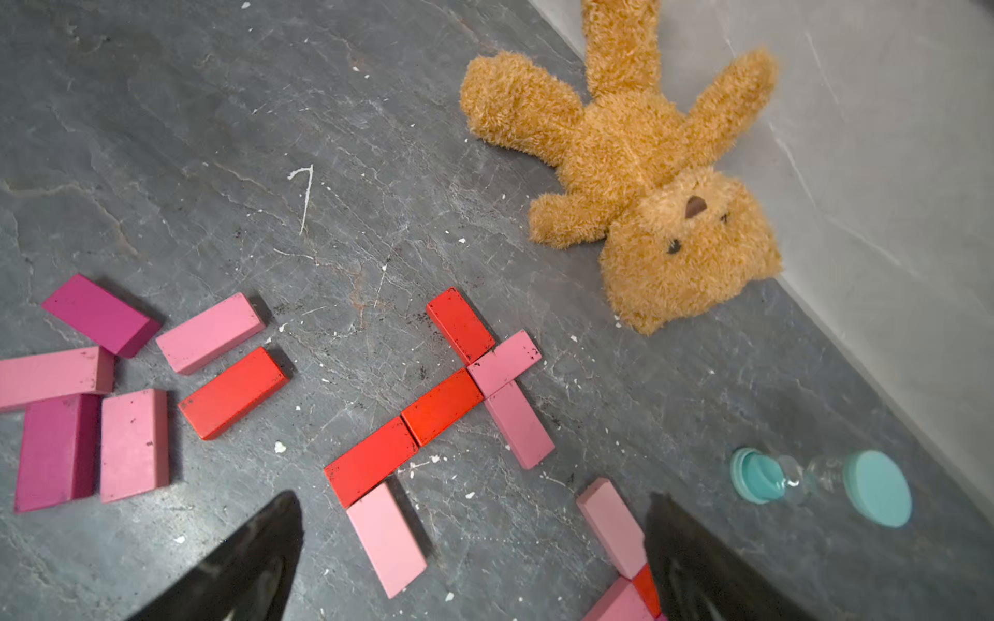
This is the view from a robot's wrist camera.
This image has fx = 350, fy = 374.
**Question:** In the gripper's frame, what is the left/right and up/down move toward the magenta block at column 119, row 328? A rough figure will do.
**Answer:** Left 0.25 m / down 0.03 m.

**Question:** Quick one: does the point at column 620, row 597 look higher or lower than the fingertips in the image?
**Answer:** Lower.

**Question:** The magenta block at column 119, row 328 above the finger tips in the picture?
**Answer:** Yes.

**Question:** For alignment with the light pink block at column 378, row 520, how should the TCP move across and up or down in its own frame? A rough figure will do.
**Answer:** Left 0.07 m / down 0.14 m.

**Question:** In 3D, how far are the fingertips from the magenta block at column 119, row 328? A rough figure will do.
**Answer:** 0.29 m.

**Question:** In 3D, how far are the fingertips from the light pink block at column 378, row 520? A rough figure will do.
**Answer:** 0.18 m.

